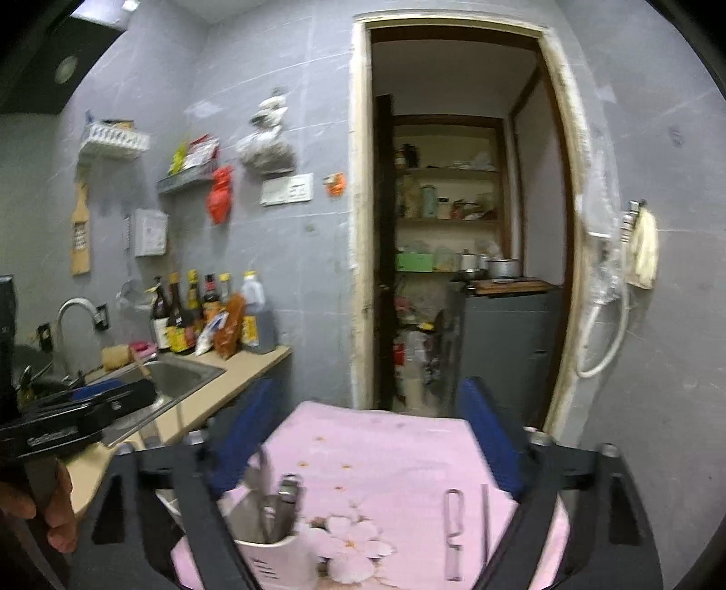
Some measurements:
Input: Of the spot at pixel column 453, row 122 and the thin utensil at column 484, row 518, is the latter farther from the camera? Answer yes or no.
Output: No.
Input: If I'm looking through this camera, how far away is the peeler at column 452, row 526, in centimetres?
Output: That's 25.7 cm.
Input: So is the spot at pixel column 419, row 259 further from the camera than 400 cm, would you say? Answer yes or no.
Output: No.
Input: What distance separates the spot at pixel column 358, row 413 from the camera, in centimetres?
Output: I'd estimate 50.7 cm.
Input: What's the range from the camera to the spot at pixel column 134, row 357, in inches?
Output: I'd say 25.7 in.
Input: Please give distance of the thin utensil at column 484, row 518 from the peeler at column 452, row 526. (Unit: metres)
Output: Just about 0.046 m.
